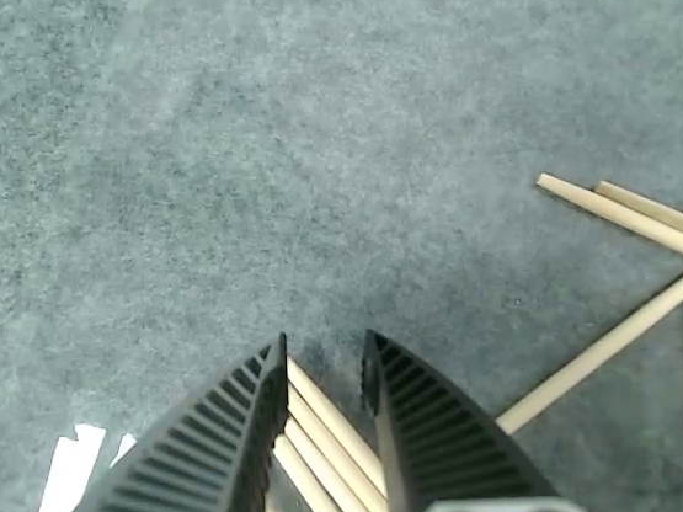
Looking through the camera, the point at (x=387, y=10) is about 6.8 in away.
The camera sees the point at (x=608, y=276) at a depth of 6.5 in.
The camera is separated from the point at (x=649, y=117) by 6.7 in.
